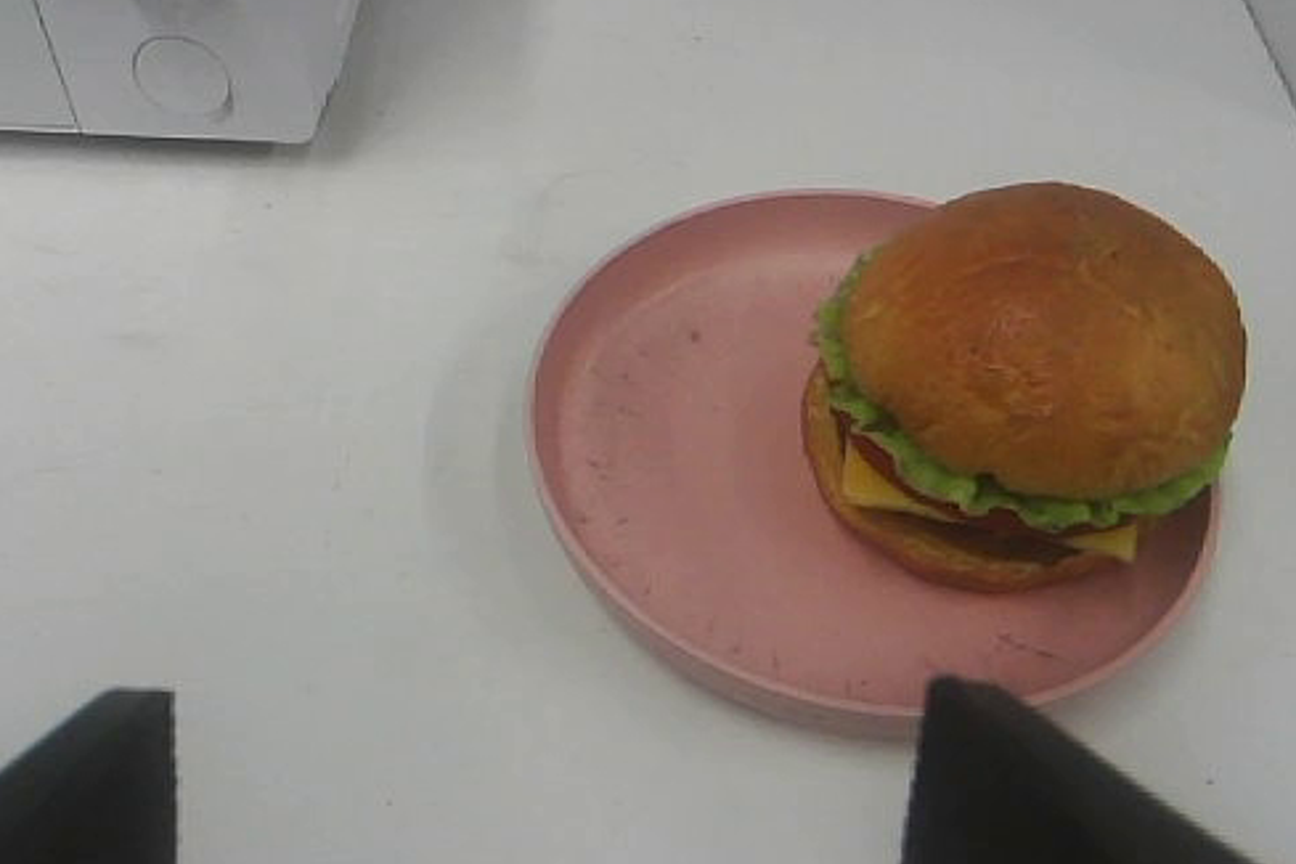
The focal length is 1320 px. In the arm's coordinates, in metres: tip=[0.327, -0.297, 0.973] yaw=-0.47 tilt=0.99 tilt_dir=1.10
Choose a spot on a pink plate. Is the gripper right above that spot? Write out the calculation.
Pink plate: at (687, 512)
Where the gripper would land: below the image
Error right in the image ≈ 0.053 m
Error up in the image ≈ 0.183 m
Image right, in the arm's axes = (cos(yaw), sin(yaw)) = (cos(-0.47), sin(-0.47)) = (0.892, -0.453)
Image up, in the arm's axes = (-sin(yaw), cos(yaw)) = (0.453, 0.892)
Move = error right * image right + error up * image up = 0.053 * (0.892, -0.453) + 0.183 * (0.453, 0.892) = (0.130, 0.139) m
Goal = tip + move = (0.327, -0.297) + (0.130, 0.139) = (0.457, -0.158) m
Distance to move = sqrt(0.130^2 + 0.139^2) = 0.190 m
Lined up (within 0.02 m)? 0.190 >= 0.02, so no
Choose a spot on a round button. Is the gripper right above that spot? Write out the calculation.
Round button: at (181, 75)
Where the gripper would land: below the image
Error right in the image ≈ -0.127 m
Error up in the image ≈ 0.355 m
Image right, in the arm's axes = (cos(yaw), sin(yaw)) = (cos(-0.47), sin(-0.47)) = (0.892, -0.453)
Image up, in the arm's axes = (-sin(yaw), cos(yaw)) = (0.453, 0.892)
Move = error right * image right + error up * image up = -0.127 * (0.892, -0.453) + 0.355 * (0.453, 0.892) = (0.048, 0.374) m
Goal = tip + move = (0.327, -0.297) + (0.048, 0.374) = (0.375, 0.077) m
Distance to move = sqrt(0.048^2 + 0.374^2) = 0.377 m
Lined up (within 0.02 m)? 0.377 >= 0.02, so no
